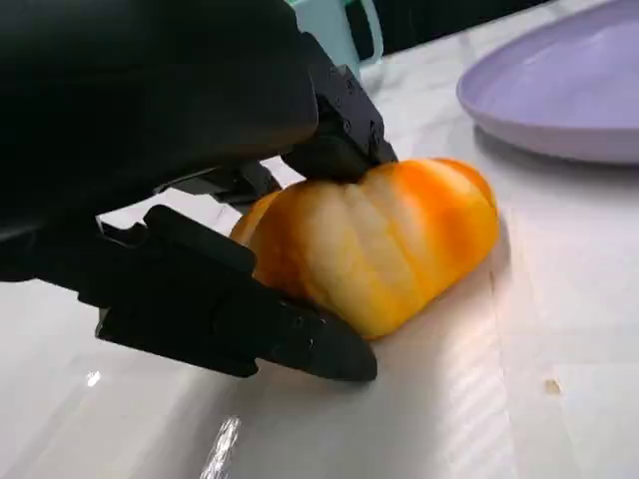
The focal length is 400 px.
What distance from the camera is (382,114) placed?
1.020 feet

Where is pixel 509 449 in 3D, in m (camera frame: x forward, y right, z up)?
(0.092, 0.044, -0.050)

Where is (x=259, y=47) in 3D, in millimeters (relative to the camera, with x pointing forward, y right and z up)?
(75, -13, 37)

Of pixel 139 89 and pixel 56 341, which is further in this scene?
pixel 56 341

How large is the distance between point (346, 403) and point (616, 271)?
0.092 metres

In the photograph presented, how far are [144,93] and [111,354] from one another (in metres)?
0.166

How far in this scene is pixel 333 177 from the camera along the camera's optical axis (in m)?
0.129

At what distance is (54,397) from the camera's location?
17.7 centimetres

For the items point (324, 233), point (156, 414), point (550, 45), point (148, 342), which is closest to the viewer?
point (148, 342)

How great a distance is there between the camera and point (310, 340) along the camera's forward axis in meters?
0.100

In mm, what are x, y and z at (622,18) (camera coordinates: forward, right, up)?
(247, 189, 142)

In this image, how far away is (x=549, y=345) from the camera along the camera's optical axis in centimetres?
10.9

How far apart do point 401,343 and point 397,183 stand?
5.2 cm

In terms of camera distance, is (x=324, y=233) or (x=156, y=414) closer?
(x=324, y=233)

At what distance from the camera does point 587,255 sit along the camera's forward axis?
0.128 m

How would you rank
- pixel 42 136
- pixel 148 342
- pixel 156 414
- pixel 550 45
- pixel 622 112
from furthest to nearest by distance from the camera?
pixel 550 45
pixel 622 112
pixel 156 414
pixel 148 342
pixel 42 136

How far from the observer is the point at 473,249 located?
0.128 meters

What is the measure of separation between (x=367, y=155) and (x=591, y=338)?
8.3 centimetres

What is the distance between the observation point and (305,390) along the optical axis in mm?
128

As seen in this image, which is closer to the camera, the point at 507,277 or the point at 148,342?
the point at 148,342

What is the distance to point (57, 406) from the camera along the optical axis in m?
0.171

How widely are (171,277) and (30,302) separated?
0.265 meters

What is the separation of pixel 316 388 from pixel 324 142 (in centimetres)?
7.8
